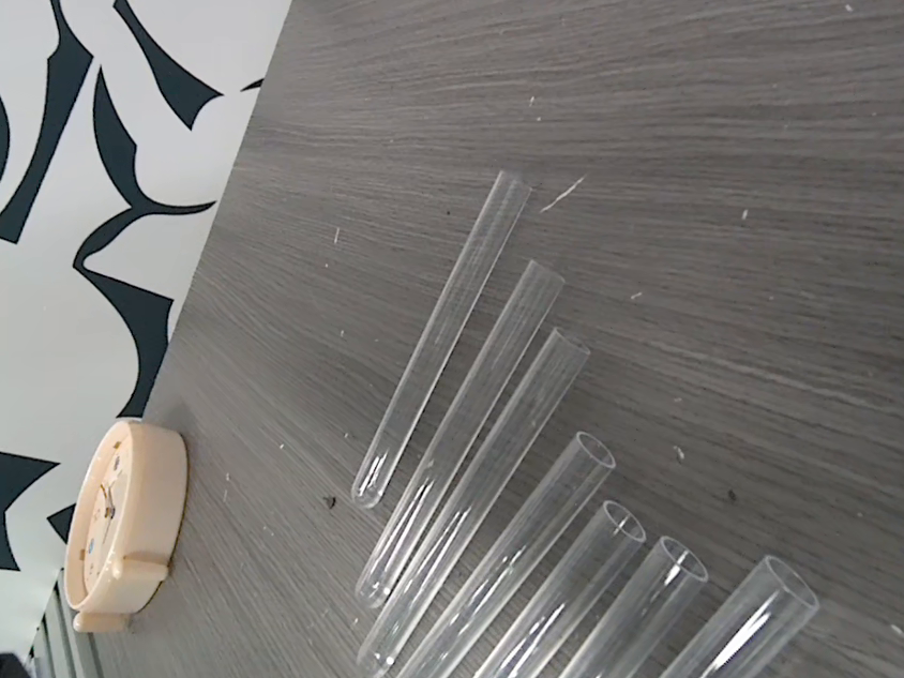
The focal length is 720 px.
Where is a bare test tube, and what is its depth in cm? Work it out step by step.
Location: (505, 204)
Edge pixels: (359, 503), (518, 176)
Apparent size = sqrt((518 - 359)^2 + (503 - 176)^2) = 364 px
Physical size ≈ 16.1 cm
Distance = focal length * physical size / apparent size = 720 * 16.1 / 364 = 31.8 cm
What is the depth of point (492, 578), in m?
0.264
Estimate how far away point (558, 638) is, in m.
0.234
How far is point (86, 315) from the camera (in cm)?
64.1
